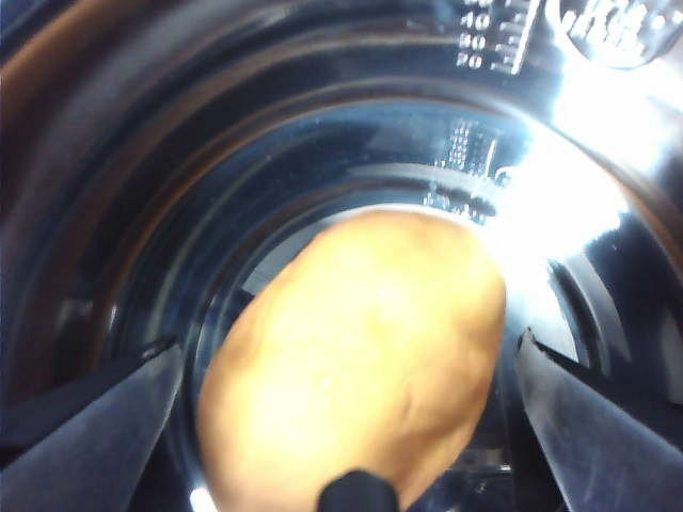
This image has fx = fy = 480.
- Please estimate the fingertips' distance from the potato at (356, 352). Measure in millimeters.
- 46 millimeters.
